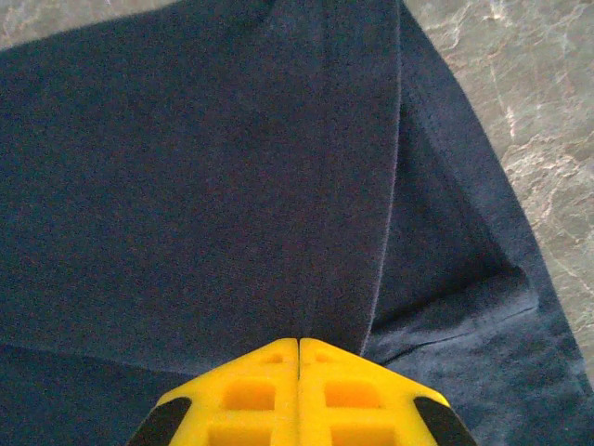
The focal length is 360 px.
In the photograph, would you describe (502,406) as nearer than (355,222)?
No

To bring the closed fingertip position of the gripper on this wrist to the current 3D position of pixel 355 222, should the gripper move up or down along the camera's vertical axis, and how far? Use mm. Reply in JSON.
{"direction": "up", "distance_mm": 34}

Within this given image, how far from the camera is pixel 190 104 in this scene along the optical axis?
0.430ft

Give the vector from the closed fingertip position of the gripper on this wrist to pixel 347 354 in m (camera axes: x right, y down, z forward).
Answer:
(0.010, -0.006, -0.014)

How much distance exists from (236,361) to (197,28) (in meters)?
0.11

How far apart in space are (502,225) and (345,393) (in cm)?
10.4

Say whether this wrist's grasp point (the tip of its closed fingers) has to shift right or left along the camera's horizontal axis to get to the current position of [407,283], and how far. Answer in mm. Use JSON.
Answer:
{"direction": "right", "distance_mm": 43}

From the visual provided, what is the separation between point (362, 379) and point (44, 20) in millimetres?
156

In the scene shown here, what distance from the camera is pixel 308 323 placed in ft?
0.45

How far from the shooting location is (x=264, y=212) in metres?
0.14

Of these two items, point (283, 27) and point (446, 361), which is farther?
point (446, 361)

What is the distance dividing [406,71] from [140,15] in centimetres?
9.7

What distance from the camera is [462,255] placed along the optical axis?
14.4 centimetres

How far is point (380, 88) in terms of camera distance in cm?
12.6

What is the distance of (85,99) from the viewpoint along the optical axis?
0.13 meters

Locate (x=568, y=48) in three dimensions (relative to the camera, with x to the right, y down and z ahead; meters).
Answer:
(0.104, -0.066, 0.140)

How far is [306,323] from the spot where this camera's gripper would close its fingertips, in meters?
0.04

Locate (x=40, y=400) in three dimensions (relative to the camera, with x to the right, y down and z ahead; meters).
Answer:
(-0.107, 0.074, 0.148)

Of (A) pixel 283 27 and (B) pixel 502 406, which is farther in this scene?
(B) pixel 502 406

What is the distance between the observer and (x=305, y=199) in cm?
13.4

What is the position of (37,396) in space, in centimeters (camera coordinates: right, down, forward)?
(-10.8, 7.2, 14.8)

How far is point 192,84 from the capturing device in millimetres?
130

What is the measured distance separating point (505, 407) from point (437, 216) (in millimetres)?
90

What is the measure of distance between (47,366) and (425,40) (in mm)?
193

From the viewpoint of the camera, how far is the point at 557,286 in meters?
0.15
